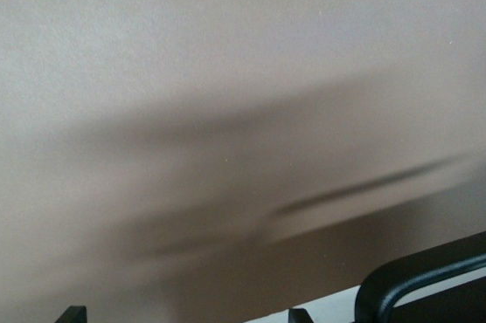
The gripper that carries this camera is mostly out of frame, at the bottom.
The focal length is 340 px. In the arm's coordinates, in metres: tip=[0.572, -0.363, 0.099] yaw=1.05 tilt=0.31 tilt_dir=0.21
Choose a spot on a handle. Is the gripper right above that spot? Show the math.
Handle: at (407, 274)
Spot straight below the gripper: (167, 228)
Gap right in the picture ≈ 0.091 m
Gap up in the picture ≈ 0.029 m (measured in the arm's xy plane; from this camera angle, the point appears below the landing spot)
Picture right, in the arm's axes = (cos(yaw), sin(yaw)) = (cos(1.05), sin(1.05)) = (0.498, 0.867)
Picture up, in the arm's axes = (-sin(yaw), cos(yaw)) = (-0.867, 0.498)
Move = gap right * picture right + gap up * picture up = 0.091 * (0.498, 0.867) + 0.029 * (-0.867, 0.498) = (0.020, 0.093) m
New position = tip + move = (0.572, -0.363) + (0.020, 0.093) = (0.592, -0.270) m
Distance to move = sqrt(0.020^2 + 0.093^2) = 0.095 m
Lined up (within 0.02 m)? 0.095 >= 0.02, so no
